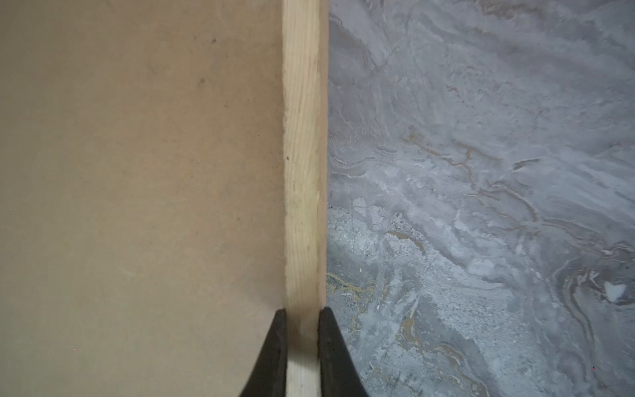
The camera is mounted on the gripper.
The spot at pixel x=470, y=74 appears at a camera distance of 18.6 cm.
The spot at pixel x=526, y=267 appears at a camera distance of 20.3 cm.
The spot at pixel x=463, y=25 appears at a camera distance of 18.2 cm.
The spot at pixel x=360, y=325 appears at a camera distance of 20.5 cm.
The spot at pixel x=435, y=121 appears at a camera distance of 18.9 cm.
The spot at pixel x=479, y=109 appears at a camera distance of 18.9 cm.
